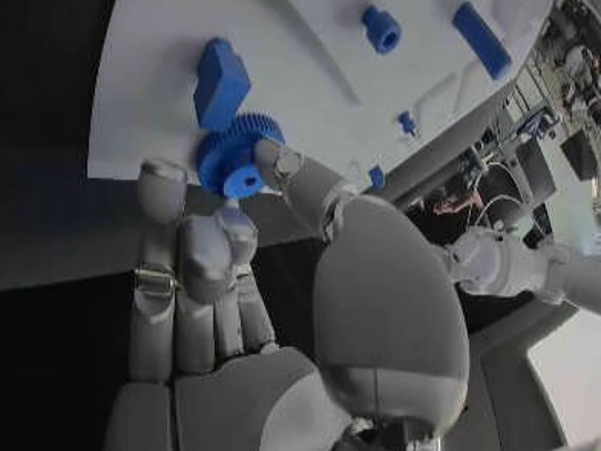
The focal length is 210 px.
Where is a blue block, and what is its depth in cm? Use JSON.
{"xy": [223, 86], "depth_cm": 6.0}
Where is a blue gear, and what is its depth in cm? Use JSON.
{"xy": [227, 166], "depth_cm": 12.3}
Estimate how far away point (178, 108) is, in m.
0.088
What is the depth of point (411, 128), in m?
0.173
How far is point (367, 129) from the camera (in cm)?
18.0
